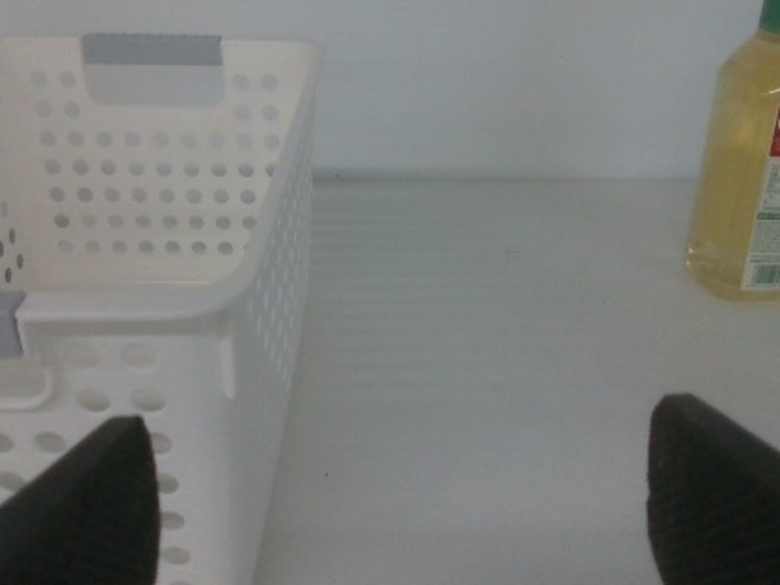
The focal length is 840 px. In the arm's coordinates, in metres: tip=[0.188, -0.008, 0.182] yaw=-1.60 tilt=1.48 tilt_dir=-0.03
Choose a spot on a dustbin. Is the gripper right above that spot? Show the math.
Dustbin: pixel (69, 269)
Spot straight below the gripper: below the picture
Gap right in the picture ≈ -0.180 m
Gap up in the picture ≈ 0.334 m
Picture right, in the arm's axes = (cos(yaw), sin(yaw)) = (cos(-1.60), sin(-1.60)) = (-0.029, -1.000)
Picture up, in the arm's axes = (-sin(yaw), cos(yaw)) = (1.000, -0.029)
Move = gap right * picture right + gap up * picture up = -0.180 * (-0.029, -1.000) + 0.334 * (1.000, -0.029) = (0.339, 0.170) m
Target = tip + move = (0.188, -0.008) + (0.339, 0.170) = (0.527, 0.162) m
Distance to move = sqrt(0.339^2 + 0.170^2) = 0.379 m
Lined up (within 0.02 m)? 0.379 >= 0.02, so no
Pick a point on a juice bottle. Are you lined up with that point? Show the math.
Juice bottle: pixel (775, 120)
Spot straight below the gripper: below the picture
Gap right in the picture ≈ 0.196 m
Gap up in the picture ≈ 0.320 m
Picture right, in the arm's axes = (cos(yaw), sin(yaw)) = (cos(-1.60), sin(-1.60)) = (-0.029, -1.000)
Picture up, in the arm's axes = (-sin(yaw), cos(yaw)) = (1.000, -0.029)
Move = gap right * picture right + gap up * picture up = 0.196 * (-0.029, -1.000) + 0.320 * (1.000, -0.029) = (0.314, -0.205) m
Target = tip + move = (0.188, -0.008) + (0.314, -0.205) = (0.502, -0.213) m
Distance to move = sqrt(0.314^2 + (-0.205)^2) = 0.375 m
Lined up (within 0.02 m)? 0.375 >= 0.02, so no
